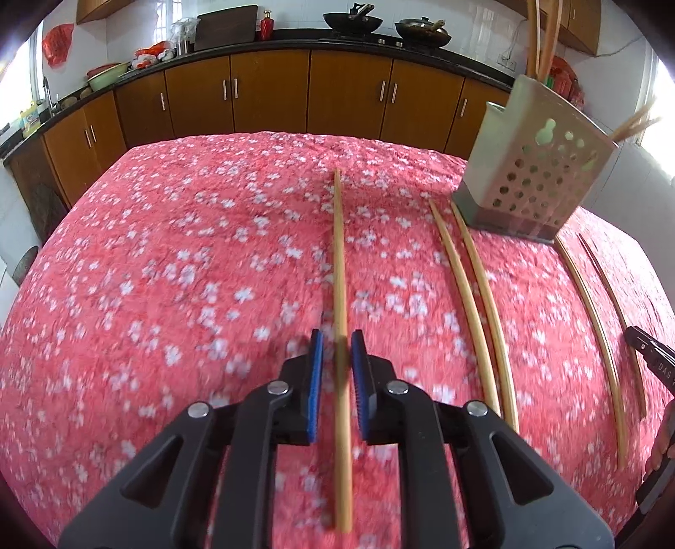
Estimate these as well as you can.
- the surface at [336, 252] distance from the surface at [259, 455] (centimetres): 14
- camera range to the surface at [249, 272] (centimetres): 15
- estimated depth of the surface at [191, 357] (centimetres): 12
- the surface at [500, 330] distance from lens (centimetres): 14
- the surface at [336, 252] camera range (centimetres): 17
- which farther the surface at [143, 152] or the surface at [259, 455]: surface at [143, 152]
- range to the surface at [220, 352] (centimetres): 12
